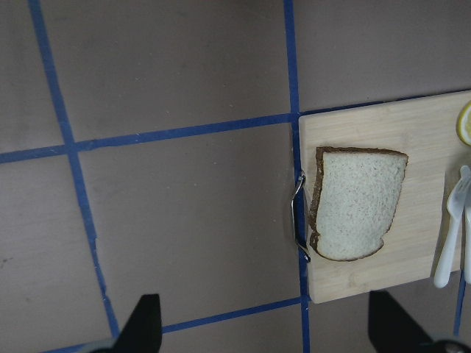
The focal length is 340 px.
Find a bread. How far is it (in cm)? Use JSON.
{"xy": [358, 180], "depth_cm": 38.4}
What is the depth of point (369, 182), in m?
0.39
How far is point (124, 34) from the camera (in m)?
0.33
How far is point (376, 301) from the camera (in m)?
0.14
